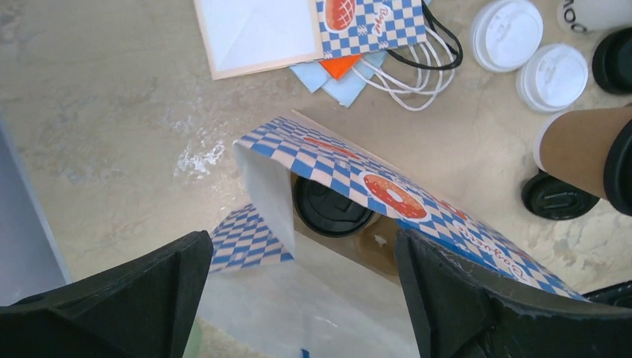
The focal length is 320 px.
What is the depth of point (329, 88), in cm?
42.6
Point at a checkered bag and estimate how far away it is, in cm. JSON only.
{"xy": [365, 25], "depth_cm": 39.4}
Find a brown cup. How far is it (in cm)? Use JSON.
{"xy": [582, 145], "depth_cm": 25.4}
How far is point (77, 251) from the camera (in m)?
0.442
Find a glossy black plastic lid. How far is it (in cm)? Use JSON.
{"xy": [558, 201], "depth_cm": 43.1}
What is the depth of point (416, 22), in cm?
39.3
